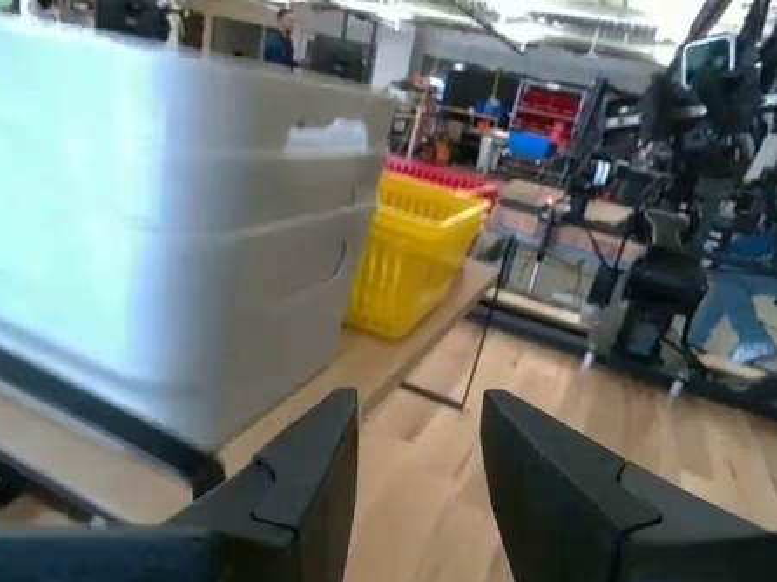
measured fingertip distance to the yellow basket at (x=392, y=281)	19 centimeters.
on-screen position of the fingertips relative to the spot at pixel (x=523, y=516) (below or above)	Above.
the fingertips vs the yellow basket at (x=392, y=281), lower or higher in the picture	Lower.
